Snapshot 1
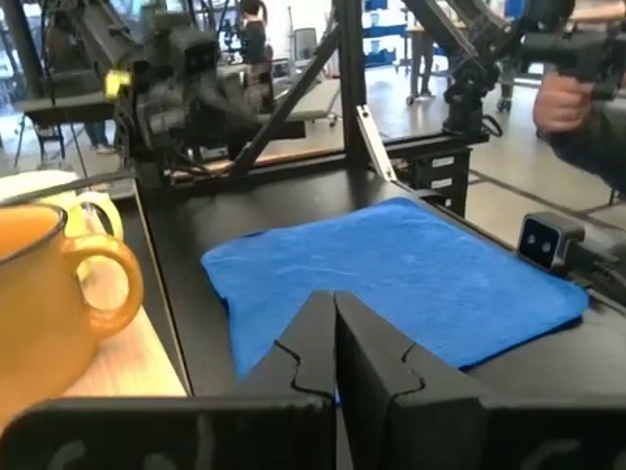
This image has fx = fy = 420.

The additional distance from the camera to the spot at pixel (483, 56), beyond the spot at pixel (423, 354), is 67.9 centimeters.
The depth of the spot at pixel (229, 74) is 49.3 centimeters.
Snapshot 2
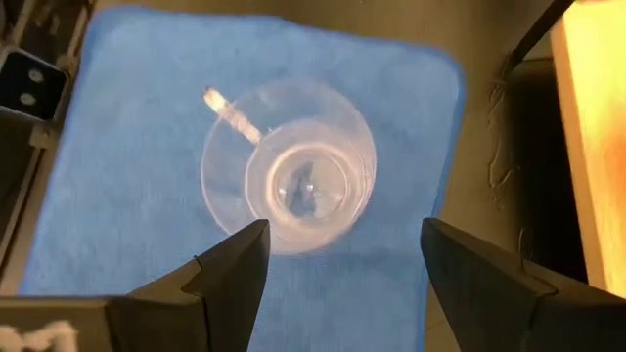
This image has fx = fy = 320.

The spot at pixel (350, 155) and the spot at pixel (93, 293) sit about 20.6 centimeters from each other.
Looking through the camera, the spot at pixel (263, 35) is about 24.2 centimeters away.
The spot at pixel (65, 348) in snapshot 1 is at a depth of 23.9 centimeters.
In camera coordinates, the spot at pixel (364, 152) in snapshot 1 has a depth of 73.1 centimeters.
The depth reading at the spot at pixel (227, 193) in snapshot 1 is 66.4 centimeters.
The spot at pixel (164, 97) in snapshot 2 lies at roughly 24.3 centimeters from the camera.
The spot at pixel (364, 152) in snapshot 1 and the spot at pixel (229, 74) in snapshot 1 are 30.6 centimeters apart.
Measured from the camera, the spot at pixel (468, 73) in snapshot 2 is 21.8 centimeters away.
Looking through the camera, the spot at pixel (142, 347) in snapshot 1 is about 27.4 centimeters away.
